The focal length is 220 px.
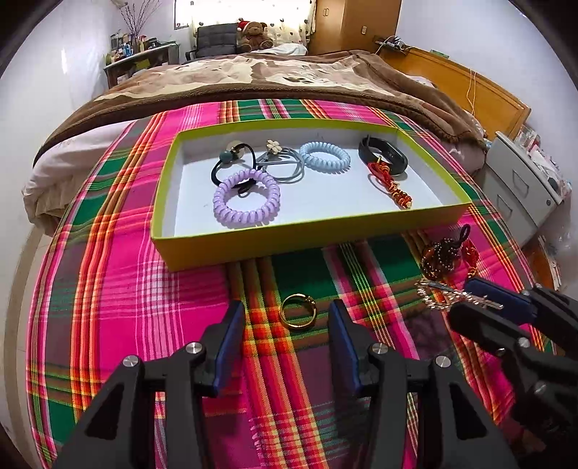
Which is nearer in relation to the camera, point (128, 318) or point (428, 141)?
point (128, 318)

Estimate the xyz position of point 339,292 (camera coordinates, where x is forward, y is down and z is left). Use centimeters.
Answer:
(13.9, 2.8, -3.5)

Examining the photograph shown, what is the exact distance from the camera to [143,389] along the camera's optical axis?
5.6cm

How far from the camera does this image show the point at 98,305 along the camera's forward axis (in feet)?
0.368

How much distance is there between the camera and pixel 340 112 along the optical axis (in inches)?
13.11

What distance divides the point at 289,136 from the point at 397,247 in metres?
0.165

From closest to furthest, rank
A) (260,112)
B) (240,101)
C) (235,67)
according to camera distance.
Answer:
1. (260,112)
2. (240,101)
3. (235,67)

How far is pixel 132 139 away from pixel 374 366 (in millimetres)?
381

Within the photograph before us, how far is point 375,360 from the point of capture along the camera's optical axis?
7.1 cm

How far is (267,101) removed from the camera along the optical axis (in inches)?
13.05

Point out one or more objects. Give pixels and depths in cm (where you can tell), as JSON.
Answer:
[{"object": "yellow box", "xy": [307, 238], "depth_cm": 14.0}, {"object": "plaid cloth", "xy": [119, 289], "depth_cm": 12.2}, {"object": "blue coil tie", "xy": [325, 158]}, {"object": "black band", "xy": [386, 154]}, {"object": "gold ring", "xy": [298, 311]}, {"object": "purple coil tie", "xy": [246, 197]}]

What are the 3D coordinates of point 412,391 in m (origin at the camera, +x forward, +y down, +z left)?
(0.063, 0.056, -0.049)

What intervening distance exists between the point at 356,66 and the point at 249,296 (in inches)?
67.64

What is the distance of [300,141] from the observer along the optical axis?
0.770 feet

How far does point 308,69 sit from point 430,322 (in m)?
1.331

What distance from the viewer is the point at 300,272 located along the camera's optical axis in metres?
0.146

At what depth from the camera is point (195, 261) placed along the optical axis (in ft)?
0.431

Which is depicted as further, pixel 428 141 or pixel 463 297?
pixel 428 141
